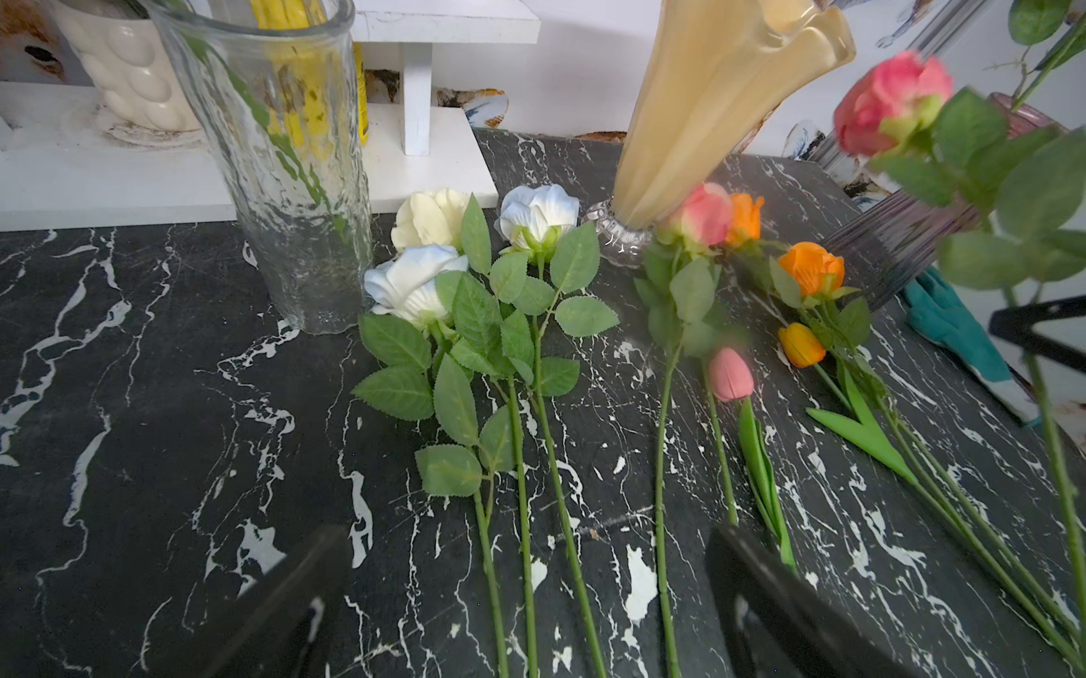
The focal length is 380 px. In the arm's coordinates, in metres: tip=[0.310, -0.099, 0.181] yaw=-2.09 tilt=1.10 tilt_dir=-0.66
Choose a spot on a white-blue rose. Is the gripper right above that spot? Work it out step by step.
White-blue rose: at (401, 288)
Spot straight below the gripper: (455, 588)
Offset right in the image ≈ -0.063 m
Offset up in the image ≈ 0.170 m
Image right, in the arm's axes = (cos(yaw), sin(yaw)) = (cos(-2.09), sin(-2.09)) = (-0.496, -0.868)
Image up, in the arm's axes = (-sin(yaw), cos(yaw)) = (0.868, -0.496)
Move = offset right × image right + offset up × image up = -0.063 × (-0.496, -0.868) + 0.170 × (0.868, -0.496) = (0.179, -0.030) m
Goal = tip + move = (0.310, -0.099) + (0.179, -0.030) = (0.489, -0.129) m
Length of the move = √(0.179² + (-0.030)²) = 0.181 m
Lined up (within 0.02 m)? 0.181 ≥ 0.02, so no
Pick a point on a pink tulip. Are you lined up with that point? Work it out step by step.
Pink tulip: at (729, 373)
Spot straight below the gripper: (455, 588)
Offset right in the image ≈ 0.217 m
Offset up in the image ≈ 0.148 m
Image right, in the arm's axes = (cos(yaw), sin(yaw)) = (cos(-2.09), sin(-2.09)) = (-0.496, -0.868)
Image up, in the arm's axes = (-sin(yaw), cos(yaw)) = (0.868, -0.496)
Move = offset right × image right + offset up × image up = 0.217 × (-0.496, -0.868) + 0.148 × (0.868, -0.496) = (0.021, -0.262) m
Goal = tip + move = (0.310, -0.099) + (0.021, -0.262) = (0.331, -0.361) m
Length of the move = √(0.021² + (-0.262)²) = 0.263 m
Lined up (within 0.02 m)? 0.263 ≥ 0.02, so no
